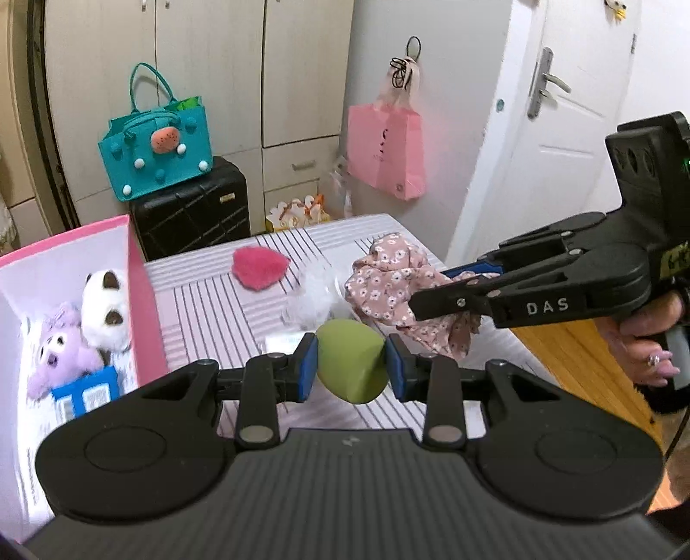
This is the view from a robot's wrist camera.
| more distant: the spot at (266, 343) or the spot at (86, 171) | The spot at (86, 171). |
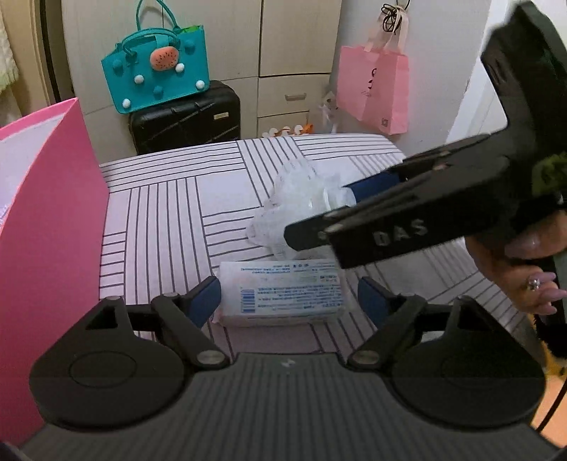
| more distant: the spot at (410, 270) or the spot at (325, 328) | The spot at (410, 270). |
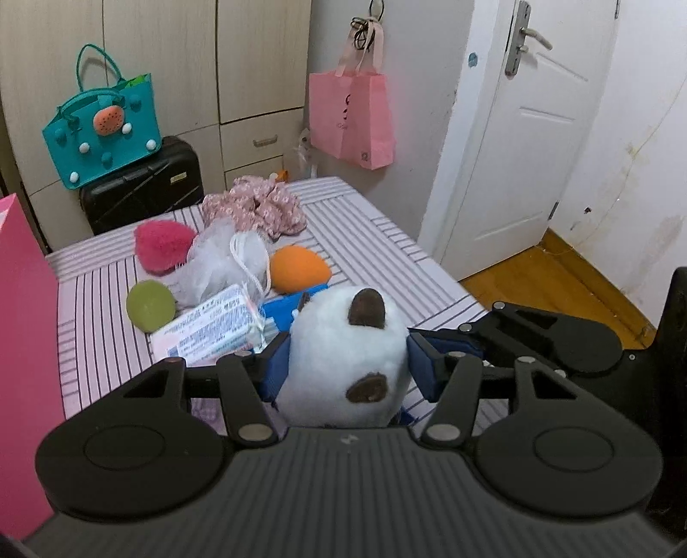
| more distant: the spot at (472, 92) or the spot at (261, 67) | The spot at (261, 67). |
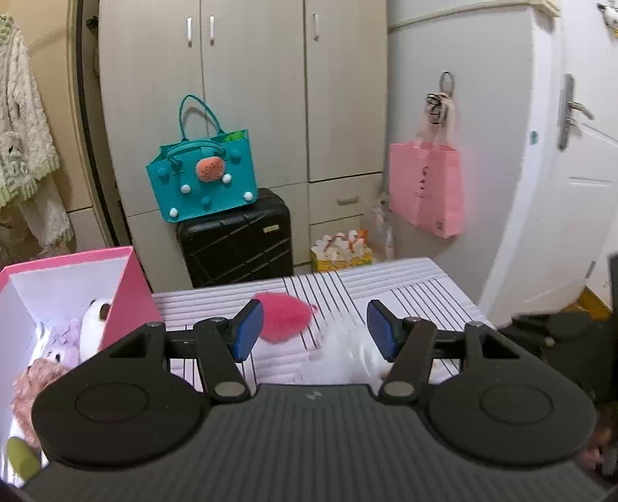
| more distant: the spot at (365, 262) or the spot at (528, 291) | The spot at (365, 262). |
